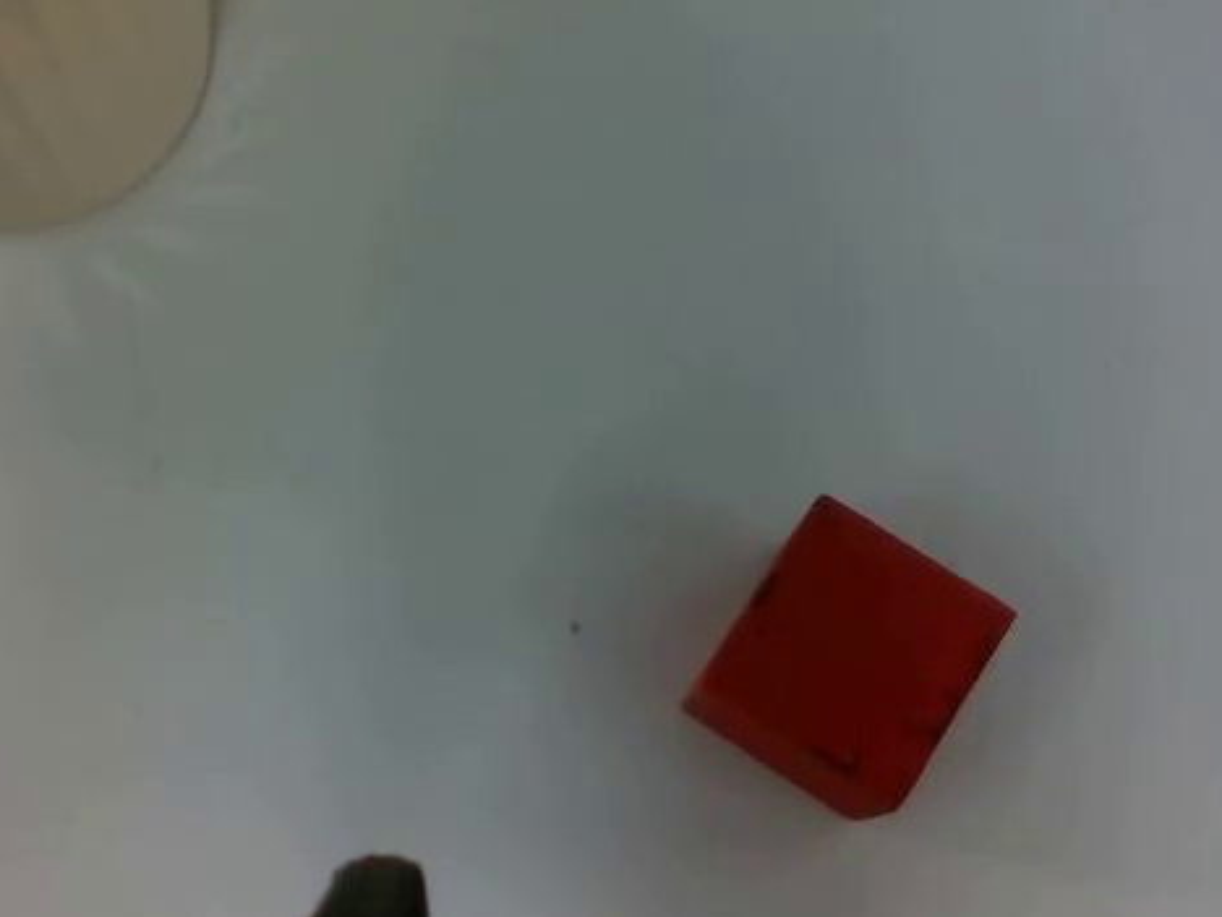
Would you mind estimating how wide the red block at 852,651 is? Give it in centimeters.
It's about 4.8 cm across.
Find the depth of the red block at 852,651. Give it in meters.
About 0.337 m from the camera.
